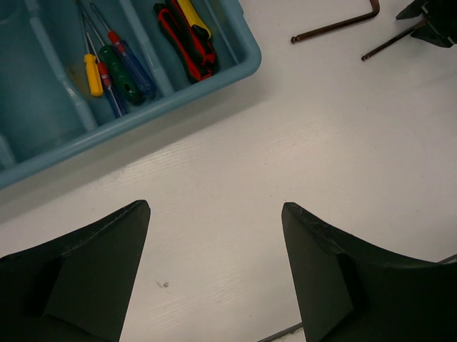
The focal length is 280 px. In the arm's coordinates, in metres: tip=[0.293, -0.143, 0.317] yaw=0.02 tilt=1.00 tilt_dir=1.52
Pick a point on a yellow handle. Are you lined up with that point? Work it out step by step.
Yellow handle: at (94, 80)
Spot straight below the gripper: (203, 206)
Error right in the picture ≈ -0.166 m
Error up in the picture ≈ 0.187 m
Picture right, in the arm's axes = (cos(yaw), sin(yaw)) = (cos(0.02), sin(0.02)) = (1.000, 0.020)
Picture up, in the arm's axes = (-sin(yaw), cos(yaw)) = (-0.020, 1.000)
Move = error right · picture right + error up · picture up = -0.166 · (1.000, 0.020) + 0.187 · (-0.020, 1.000) = (-0.170, 0.184) m
New position = tip + move = (0.293, -0.143) + (-0.170, 0.184) = (0.123, 0.041) m
Distance to move = √((-0.170)² + 0.184²) = 0.251 m
Lined up (within 0.02 m)? 0.251 ≥ 0.02, so no
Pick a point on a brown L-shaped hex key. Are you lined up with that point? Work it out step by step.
Brown L-shaped hex key: at (302, 37)
Spot straight below the gripper: (203, 206)
Error right in the picture ≈ 0.164 m
Error up in the picture ≈ 0.289 m
Picture right, in the arm's axes = (cos(yaw), sin(yaw)) = (cos(0.02), sin(0.02)) = (1.000, 0.020)
Picture up, in the arm's axes = (-sin(yaw), cos(yaw)) = (-0.020, 1.000)
Move = error right · picture right + error up · picture up = 0.164 · (1.000, 0.020) + 0.289 · (-0.020, 1.000) = (0.158, 0.292) m
New position = tip + move = (0.293, -0.143) + (0.158, 0.292) = (0.451, 0.149) m
Distance to move = √(0.158² + 0.292²) = 0.332 m
Lined up (within 0.02 m)? 0.332 ≥ 0.02, so no
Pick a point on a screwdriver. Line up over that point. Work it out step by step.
Screwdriver: at (132, 64)
Spot straight below the gripper: (203, 206)
Error right in the picture ≈ -0.111 m
Error up in the picture ≈ 0.211 m
Picture right, in the arm's axes = (cos(yaw), sin(yaw)) = (cos(0.02), sin(0.02)) = (1.000, 0.020)
Picture up, in the arm's axes = (-sin(yaw), cos(yaw)) = (-0.020, 1.000)
Move = error right · picture right + error up · picture up = -0.111 · (1.000, 0.020) + 0.211 · (-0.020, 1.000) = (-0.115, 0.209) m
New position = tip + move = (0.293, -0.143) + (-0.115, 0.209) = (0.178, 0.066) m
Distance to move = √((-0.115)² + 0.209²) = 0.239 m
Lined up to begin with (within 0.02 m)? 0.239 ≥ 0.02, so no
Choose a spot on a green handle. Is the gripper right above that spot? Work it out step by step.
Green handle: at (127, 87)
Spot straight below the gripper: (203, 206)
Error right in the picture ≈ -0.118 m
Error up in the picture ≈ 0.179 m
Picture right, in the arm's axes = (cos(yaw), sin(yaw)) = (cos(0.02), sin(0.02)) = (1.000, 0.020)
Picture up, in the arm's axes = (-sin(yaw), cos(yaw)) = (-0.020, 1.000)
Move = error right · picture right + error up · picture up = -0.118 · (1.000, 0.020) + 0.179 · (-0.020, 1.000) = (-0.122, 0.177) m
New position = tip + move = (0.293, -0.143) + (-0.122, 0.177) = (0.171, 0.034) m
Distance to move = √((-0.122)² + 0.177²) = 0.215 m
Lined up (within 0.02 m)? 0.215 ≥ 0.02, so no
